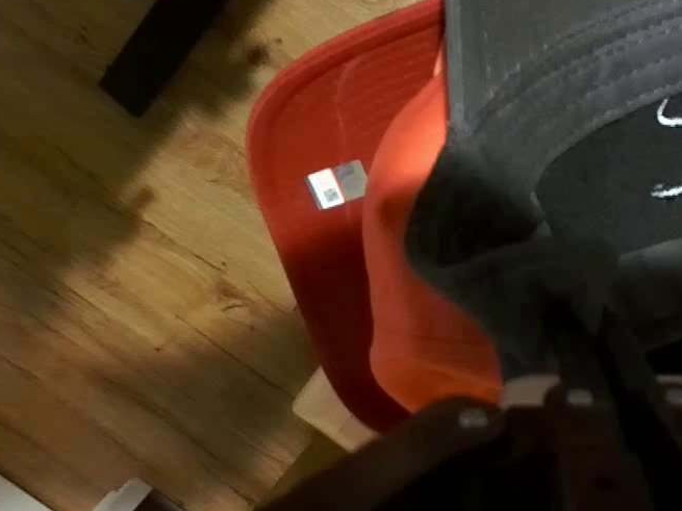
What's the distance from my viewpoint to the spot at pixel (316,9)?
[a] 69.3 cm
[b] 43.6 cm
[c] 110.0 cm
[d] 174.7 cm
[c]
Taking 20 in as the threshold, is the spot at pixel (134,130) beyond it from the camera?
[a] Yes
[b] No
[a]
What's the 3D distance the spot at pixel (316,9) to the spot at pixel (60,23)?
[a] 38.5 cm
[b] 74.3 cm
[a]
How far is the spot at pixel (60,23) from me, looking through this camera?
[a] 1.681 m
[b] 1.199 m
[b]
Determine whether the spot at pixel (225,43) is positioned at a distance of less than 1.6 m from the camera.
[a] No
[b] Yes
[b]
